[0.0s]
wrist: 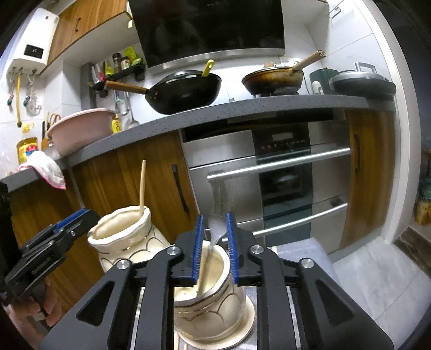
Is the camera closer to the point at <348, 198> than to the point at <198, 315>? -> No.
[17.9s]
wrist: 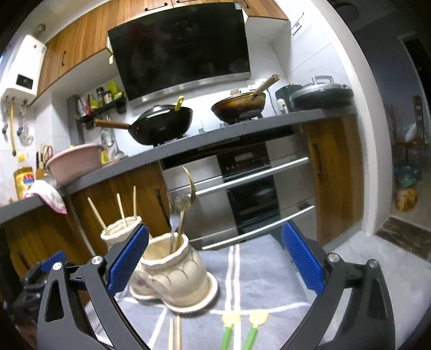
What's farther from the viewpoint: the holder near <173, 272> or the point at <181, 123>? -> The point at <181, 123>.
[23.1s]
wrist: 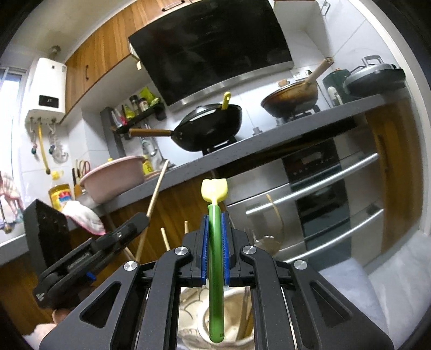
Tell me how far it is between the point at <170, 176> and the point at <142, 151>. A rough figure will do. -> ~78 cm.
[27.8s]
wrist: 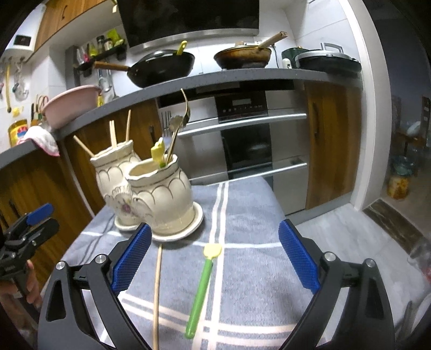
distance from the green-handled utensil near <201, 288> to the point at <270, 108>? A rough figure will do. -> ~61 cm.
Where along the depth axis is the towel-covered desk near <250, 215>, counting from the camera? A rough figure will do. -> ~27 cm.
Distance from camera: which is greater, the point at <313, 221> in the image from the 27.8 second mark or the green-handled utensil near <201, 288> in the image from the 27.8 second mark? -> The point at <313, 221> in the image from the 27.8 second mark.
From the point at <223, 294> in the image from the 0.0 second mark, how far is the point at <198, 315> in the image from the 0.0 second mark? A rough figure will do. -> ~3 cm.
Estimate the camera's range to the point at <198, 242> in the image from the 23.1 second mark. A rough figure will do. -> ~9 cm.
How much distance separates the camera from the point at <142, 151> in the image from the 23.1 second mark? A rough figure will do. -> ~111 cm.
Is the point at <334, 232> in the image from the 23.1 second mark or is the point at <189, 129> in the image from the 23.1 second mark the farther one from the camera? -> The point at <189, 129> in the image from the 23.1 second mark.
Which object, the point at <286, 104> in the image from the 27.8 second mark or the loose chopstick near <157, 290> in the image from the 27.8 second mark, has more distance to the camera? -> The point at <286, 104> in the image from the 27.8 second mark.
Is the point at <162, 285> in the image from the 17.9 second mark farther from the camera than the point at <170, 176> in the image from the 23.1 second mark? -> No.
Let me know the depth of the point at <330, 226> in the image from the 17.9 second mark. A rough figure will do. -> ~70 cm.
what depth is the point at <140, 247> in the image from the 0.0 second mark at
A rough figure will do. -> ~14 cm.
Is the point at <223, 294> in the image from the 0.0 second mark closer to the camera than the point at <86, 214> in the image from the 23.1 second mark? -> Yes.
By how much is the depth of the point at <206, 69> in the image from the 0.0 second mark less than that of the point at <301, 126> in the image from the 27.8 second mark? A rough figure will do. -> 9 cm.
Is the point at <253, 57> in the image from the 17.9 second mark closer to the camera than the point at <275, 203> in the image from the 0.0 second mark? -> No.
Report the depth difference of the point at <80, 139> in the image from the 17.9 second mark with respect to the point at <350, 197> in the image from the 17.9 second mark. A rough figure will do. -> ~25 cm.
